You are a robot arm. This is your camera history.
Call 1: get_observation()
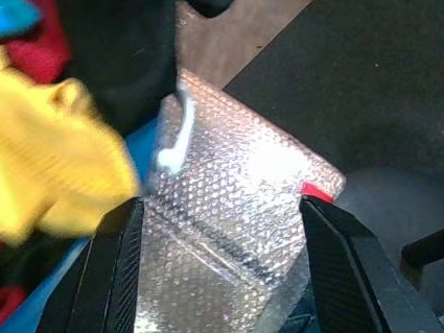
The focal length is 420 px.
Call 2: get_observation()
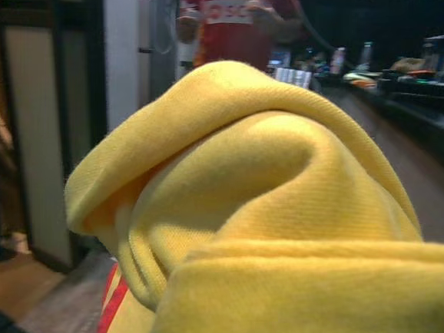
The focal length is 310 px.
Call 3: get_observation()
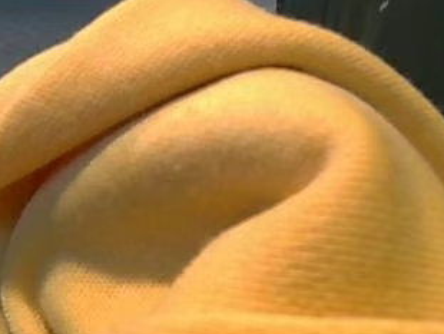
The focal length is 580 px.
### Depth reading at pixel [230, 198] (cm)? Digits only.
6.3

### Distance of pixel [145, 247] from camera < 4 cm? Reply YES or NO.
NO

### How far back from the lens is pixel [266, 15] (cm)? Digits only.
6.7

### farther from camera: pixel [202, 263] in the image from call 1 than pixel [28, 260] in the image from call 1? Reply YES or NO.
YES

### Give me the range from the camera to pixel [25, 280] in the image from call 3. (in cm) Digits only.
7.5

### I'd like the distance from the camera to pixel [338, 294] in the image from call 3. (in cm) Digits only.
5.3

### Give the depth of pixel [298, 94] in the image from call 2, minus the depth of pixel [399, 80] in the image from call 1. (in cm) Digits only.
-79.0

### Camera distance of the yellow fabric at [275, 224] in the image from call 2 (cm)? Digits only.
5.5

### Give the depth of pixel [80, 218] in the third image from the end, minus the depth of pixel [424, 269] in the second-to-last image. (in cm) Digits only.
7.5

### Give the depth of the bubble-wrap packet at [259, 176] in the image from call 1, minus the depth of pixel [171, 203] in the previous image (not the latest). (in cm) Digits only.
37.1

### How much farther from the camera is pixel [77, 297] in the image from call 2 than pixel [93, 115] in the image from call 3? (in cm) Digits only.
109.3

